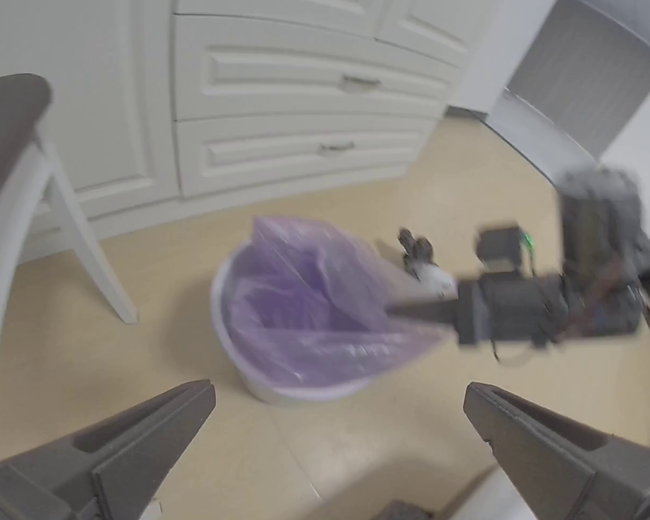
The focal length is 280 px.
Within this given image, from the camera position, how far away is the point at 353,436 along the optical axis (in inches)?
17.69

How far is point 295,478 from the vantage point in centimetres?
38.5

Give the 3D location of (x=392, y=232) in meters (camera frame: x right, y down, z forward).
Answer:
(0.199, -0.082, 0.806)

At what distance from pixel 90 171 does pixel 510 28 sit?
90.55 inches

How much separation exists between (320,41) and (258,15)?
0.135 m

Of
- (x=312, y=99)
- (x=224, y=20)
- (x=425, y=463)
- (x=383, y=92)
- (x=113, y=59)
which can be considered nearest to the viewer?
(x=113, y=59)

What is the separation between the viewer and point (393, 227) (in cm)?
82.3

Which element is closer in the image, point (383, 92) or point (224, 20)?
point (224, 20)

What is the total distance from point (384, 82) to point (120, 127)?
57.3cm

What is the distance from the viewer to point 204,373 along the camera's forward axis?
45.7cm

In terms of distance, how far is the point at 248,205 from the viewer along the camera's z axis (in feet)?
2.352

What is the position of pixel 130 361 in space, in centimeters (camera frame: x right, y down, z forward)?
(-34.9, 18.4, 42.5)

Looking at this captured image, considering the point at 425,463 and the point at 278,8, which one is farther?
the point at 425,463

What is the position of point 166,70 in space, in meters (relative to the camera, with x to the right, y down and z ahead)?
(-0.254, -0.294, 0.349)

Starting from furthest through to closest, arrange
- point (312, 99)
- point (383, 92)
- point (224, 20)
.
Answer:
point (383, 92) → point (312, 99) → point (224, 20)

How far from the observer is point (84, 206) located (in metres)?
0.441

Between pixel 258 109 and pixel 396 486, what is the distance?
755 millimetres

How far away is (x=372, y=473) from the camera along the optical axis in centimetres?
41.4

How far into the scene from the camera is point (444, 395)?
53.6 centimetres

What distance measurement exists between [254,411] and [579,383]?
0.969 meters

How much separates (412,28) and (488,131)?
1854 mm

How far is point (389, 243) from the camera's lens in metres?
0.774

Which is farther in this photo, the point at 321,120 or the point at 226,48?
the point at 321,120
